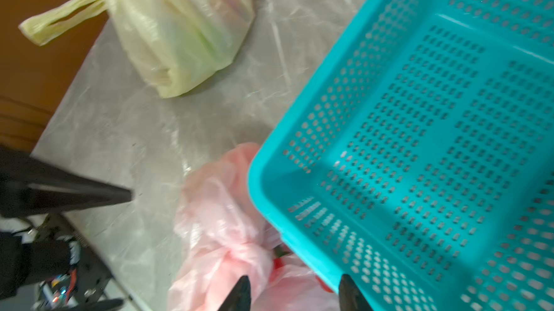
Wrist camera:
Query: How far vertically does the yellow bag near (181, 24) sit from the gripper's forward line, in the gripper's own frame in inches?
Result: Shift 4.8 in up to line up.
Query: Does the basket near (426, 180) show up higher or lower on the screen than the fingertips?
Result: The basket near (426, 180) is higher in the camera image.
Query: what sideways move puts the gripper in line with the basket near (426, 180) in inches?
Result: 6.2 in right, more or less.
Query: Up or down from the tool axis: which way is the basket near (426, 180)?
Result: Move down.
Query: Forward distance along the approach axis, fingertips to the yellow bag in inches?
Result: Around 11.3 in forward.
